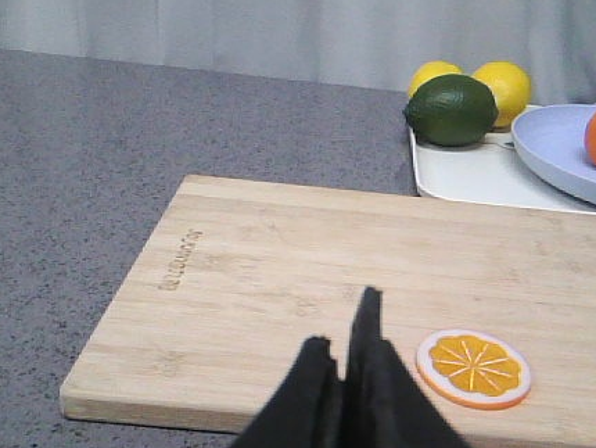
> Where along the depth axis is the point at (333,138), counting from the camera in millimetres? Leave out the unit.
662
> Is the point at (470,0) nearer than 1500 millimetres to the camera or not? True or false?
true
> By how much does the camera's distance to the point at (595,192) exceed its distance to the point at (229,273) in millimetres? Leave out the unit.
115
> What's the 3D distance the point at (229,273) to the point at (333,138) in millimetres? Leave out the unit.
287
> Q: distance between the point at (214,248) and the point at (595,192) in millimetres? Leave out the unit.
305
